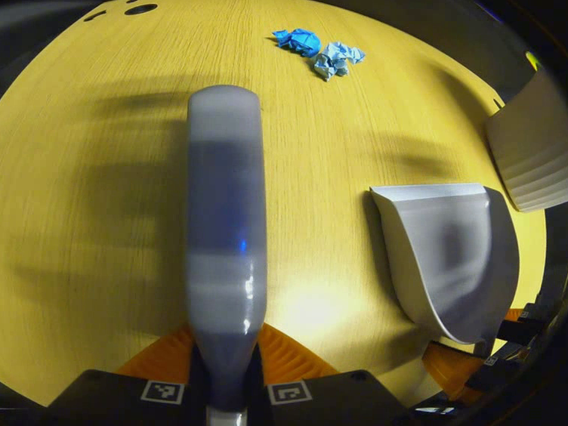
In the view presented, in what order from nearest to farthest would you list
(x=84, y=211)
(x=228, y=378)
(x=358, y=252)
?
1. (x=228, y=378)
2. (x=84, y=211)
3. (x=358, y=252)

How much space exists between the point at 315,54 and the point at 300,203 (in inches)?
7.50

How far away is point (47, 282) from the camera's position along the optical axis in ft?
0.336

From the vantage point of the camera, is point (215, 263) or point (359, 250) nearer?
point (215, 263)

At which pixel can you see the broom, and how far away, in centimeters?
[226, 223], 8.4 centimeters

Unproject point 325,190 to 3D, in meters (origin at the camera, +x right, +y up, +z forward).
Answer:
(0.031, 0.018, 0.177)

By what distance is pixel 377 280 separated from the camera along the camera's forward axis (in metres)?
0.173

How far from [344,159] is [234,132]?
0.121 metres

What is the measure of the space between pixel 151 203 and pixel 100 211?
38mm

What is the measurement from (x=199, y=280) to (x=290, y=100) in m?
0.181

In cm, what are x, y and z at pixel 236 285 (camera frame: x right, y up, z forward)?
(-1.6, -3.0, 8.1)

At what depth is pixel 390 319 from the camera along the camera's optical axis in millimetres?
170

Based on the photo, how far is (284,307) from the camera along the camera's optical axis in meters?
0.149

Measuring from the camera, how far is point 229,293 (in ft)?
0.262

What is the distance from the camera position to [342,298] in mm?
162

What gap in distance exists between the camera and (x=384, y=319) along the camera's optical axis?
0.168 metres

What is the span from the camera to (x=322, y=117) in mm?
194
